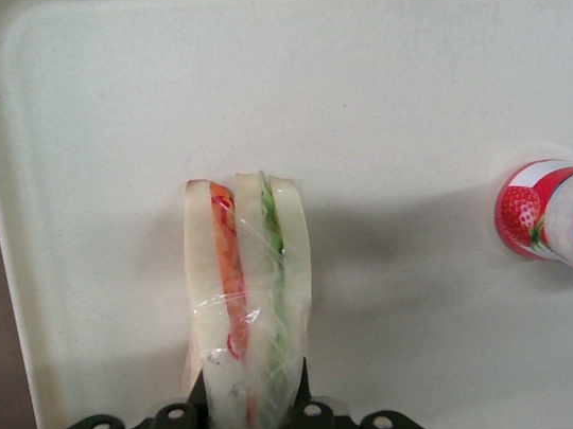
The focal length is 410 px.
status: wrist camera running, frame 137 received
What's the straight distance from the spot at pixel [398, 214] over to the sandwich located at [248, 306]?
around 0.102 m

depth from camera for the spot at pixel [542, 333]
around 0.220 m

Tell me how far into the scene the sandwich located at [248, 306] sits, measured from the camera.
around 0.129 m

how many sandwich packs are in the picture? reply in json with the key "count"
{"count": 1}

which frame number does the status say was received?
the status says frame 137 was received.

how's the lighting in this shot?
kinda dim, with soft shadows

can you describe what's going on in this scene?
a wrapped sandwich with white bread and red, orange and green fillings sits between the black gripper fingers at the bottom of the view. off to the right there's a red and white item with a strawberry picture on it, partly cut off by the edge. everything is on a plain, pale surface.

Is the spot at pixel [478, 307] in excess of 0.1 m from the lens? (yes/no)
yes

